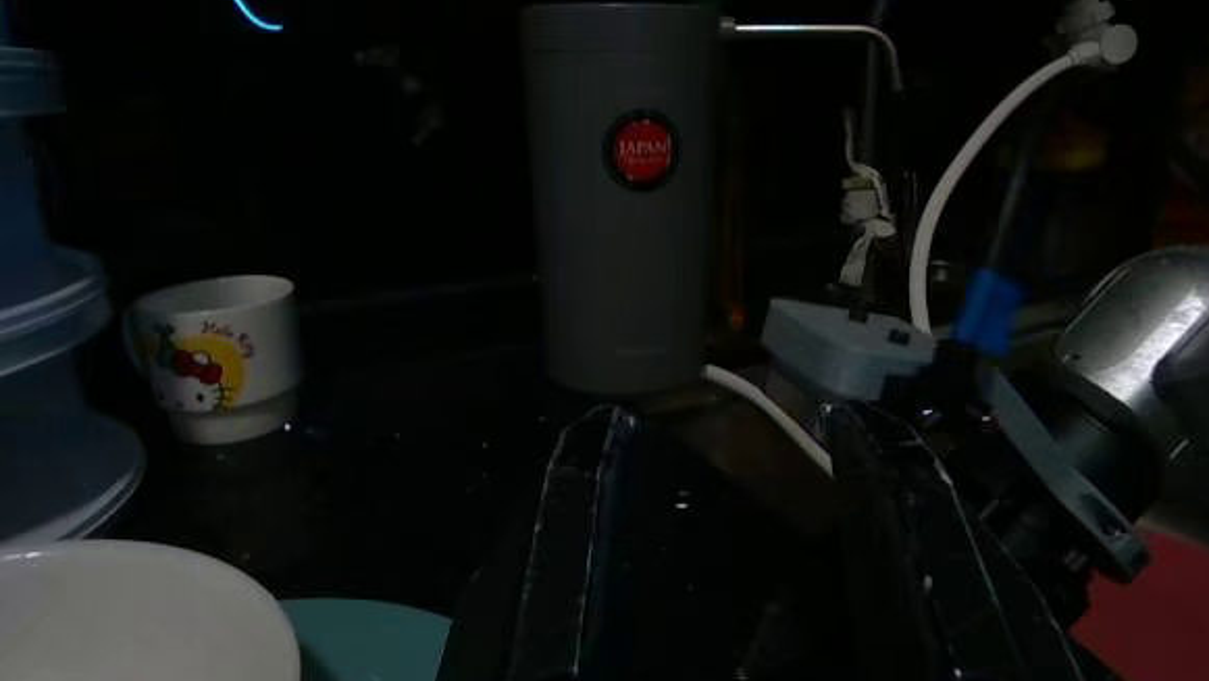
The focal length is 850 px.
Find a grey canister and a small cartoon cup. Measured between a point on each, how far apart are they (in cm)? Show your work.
Grey canister: at (619, 219), depth: about 52.4 cm
Small cartoon cup: at (211, 359), depth: about 46.8 cm
Gap across the image: about 23.7 cm
Depth gap = 52.4 - 46.8 = 5.6 cm
Distance = sqrt(gap across the image^2 + depth gap^2) = sqrt(23.7^2 + 5.6^2) = 24.4 cm
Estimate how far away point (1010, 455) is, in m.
0.252
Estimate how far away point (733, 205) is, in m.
0.631
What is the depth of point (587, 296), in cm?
54.2
